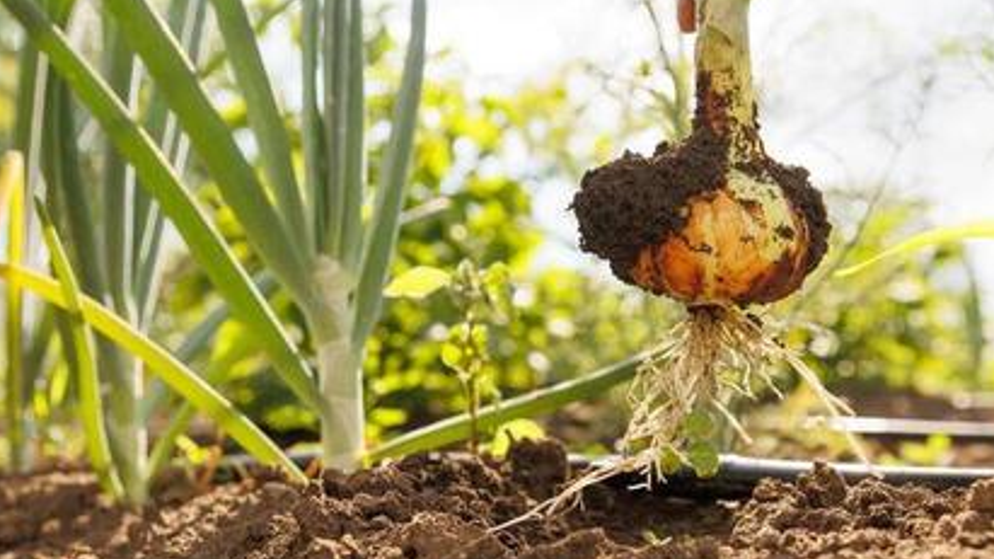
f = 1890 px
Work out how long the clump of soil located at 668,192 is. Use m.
0.074 m
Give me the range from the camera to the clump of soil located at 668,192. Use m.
0.584 m
